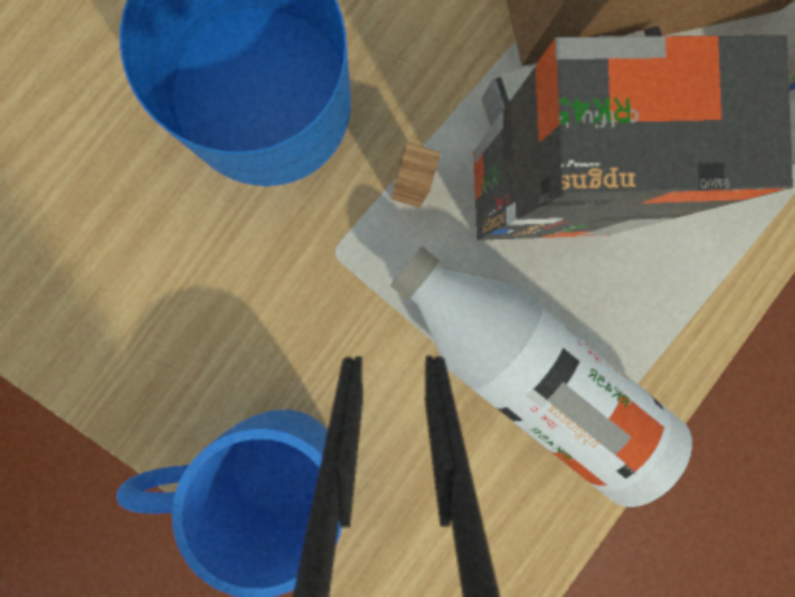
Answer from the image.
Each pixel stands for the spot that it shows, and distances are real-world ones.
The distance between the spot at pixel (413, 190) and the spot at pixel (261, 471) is 20 cm.
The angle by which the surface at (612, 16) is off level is 90°.
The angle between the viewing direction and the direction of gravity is 4°.
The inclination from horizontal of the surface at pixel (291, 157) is 90°.
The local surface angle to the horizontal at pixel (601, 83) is 0°.
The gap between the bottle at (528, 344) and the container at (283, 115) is 8 cm.
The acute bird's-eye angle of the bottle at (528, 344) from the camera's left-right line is 39°.
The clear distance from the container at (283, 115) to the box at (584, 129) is 8 cm.
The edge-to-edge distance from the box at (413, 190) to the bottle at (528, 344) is 3 cm.
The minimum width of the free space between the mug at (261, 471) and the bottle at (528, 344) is 8 cm.
